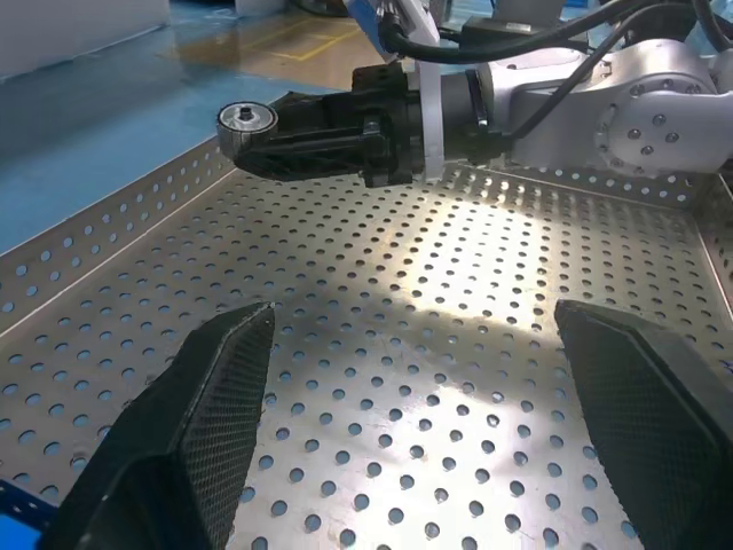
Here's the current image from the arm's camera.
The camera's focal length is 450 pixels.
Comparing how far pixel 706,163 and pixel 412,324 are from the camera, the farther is pixel 412,324.
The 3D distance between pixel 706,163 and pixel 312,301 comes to 21 cm.
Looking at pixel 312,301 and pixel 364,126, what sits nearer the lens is pixel 364,126.
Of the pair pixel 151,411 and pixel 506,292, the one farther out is pixel 506,292.
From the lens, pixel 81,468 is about 19 cm away.
